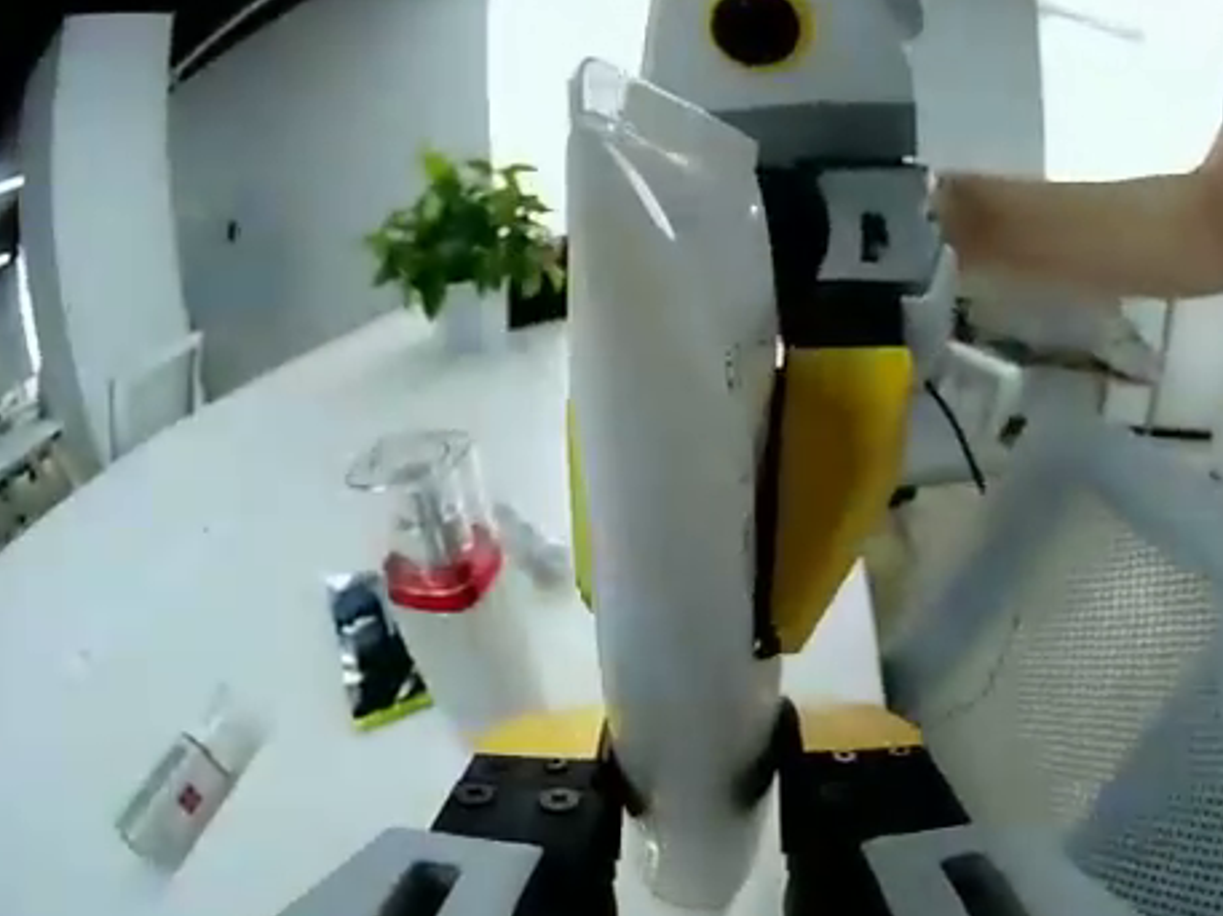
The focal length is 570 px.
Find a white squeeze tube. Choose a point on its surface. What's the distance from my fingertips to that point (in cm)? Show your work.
Where the fingertips would meet: at (668, 678), depth: about 12.4 cm
White squeeze tube: at (673, 314), depth: about 5.7 cm
Forward = object depth - fingertip depth = 5.7 - 12.4 = -6.7 cm
Right of the fingertips: about 0.2 cm
Down from the fingertips: about -6.5 cm
Straight-line distance = sqrt(forward^2 + right^2 + down^2) = sqrt((-6.7)^2 + 0.2^2 + (-6.5)^2) = 9.3 cm
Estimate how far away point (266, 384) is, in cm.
93.7
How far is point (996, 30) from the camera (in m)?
1.534
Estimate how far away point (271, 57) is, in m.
1.740
